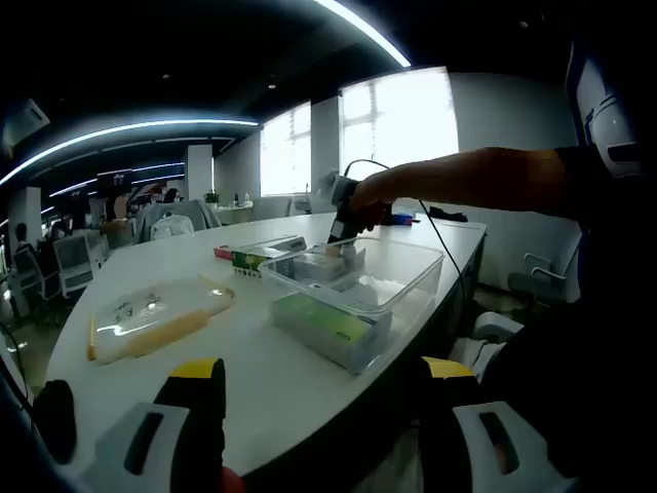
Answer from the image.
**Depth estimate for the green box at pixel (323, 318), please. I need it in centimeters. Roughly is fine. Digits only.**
20

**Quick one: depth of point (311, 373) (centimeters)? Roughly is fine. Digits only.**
18

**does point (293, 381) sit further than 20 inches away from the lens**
No.

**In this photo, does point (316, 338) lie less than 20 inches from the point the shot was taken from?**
Yes.

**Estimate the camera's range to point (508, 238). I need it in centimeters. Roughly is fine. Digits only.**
165

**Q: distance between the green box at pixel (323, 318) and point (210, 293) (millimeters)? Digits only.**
207

